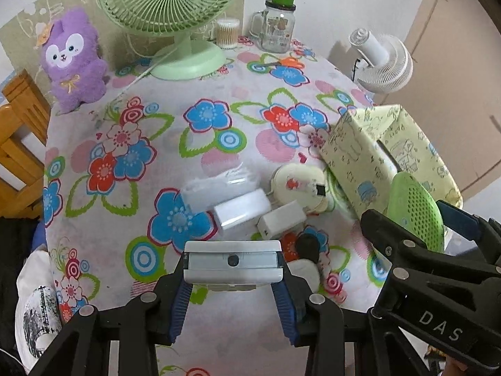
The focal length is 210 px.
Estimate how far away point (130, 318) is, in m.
0.060
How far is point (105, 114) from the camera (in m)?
0.333
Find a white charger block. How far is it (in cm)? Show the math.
Pixel: (283, 219)
Opposite edges: (275, 209), (286, 231)
Size in pixels = √((286 - 275)² + (231 - 209)²) = 25 px
Actual size ≈ 2.6 cm
Distance from the camera = focal length × actual size / size in pixels = 210 × 2.6 / 25 = 21.8 cm
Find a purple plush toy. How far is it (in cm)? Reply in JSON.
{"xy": [82, 71], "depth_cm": 28.5}
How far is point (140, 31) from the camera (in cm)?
23.3
